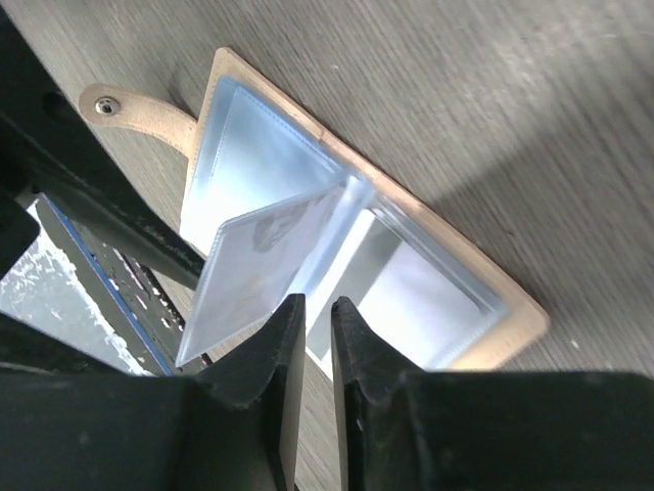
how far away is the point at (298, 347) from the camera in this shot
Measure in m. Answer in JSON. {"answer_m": 0.119}
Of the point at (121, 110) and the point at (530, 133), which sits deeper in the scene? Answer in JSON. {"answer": "point at (121, 110)"}
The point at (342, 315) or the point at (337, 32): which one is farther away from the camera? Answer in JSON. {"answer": "point at (337, 32)"}
